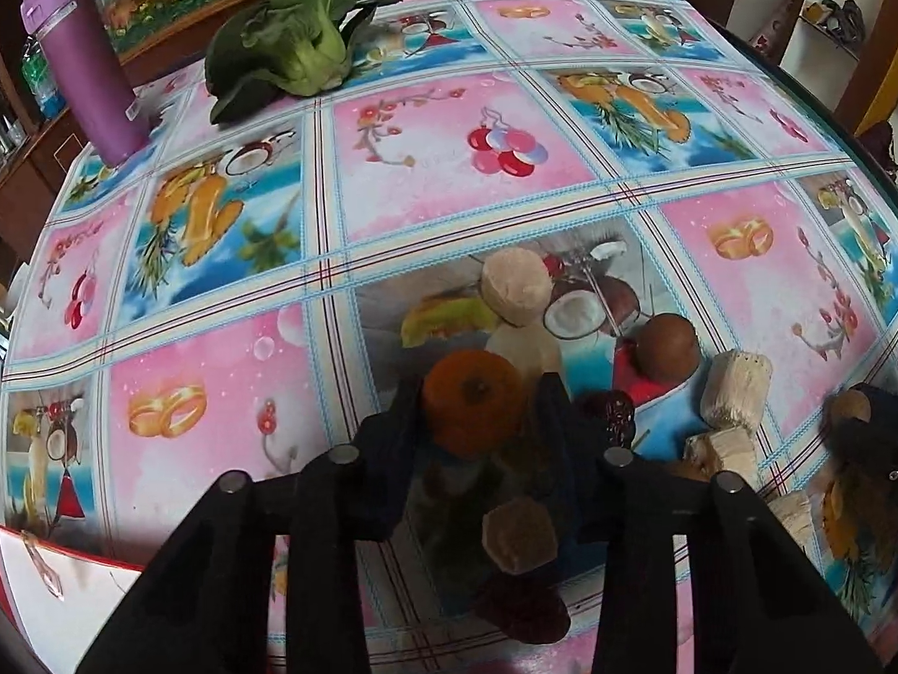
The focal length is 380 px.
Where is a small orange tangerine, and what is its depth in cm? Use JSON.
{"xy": [474, 408], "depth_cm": 9.9}
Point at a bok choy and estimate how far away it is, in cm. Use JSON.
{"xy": [304, 43], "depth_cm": 18.6}
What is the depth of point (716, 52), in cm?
30.3
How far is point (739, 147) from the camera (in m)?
0.206
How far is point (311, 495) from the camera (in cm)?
6.3
